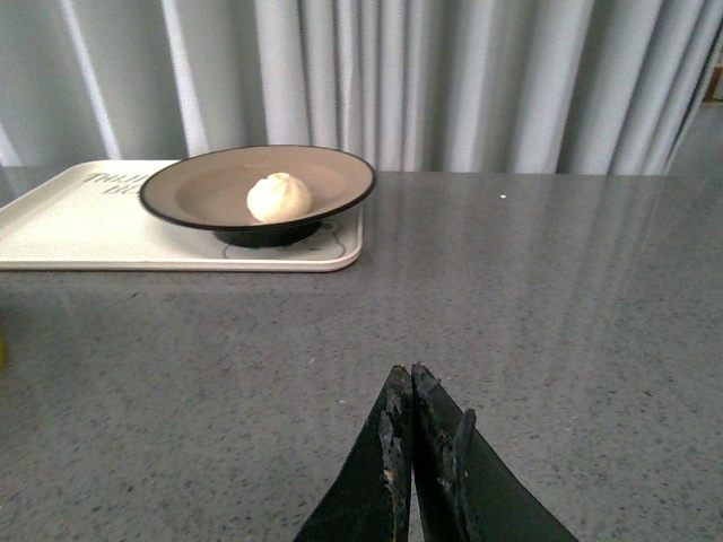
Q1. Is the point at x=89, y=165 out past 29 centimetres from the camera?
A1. yes

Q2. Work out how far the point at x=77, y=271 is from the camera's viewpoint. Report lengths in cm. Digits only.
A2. 39.5

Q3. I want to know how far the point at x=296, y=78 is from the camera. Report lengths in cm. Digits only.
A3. 56.4

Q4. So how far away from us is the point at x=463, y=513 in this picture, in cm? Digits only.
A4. 6.2

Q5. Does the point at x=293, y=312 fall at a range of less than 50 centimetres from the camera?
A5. yes

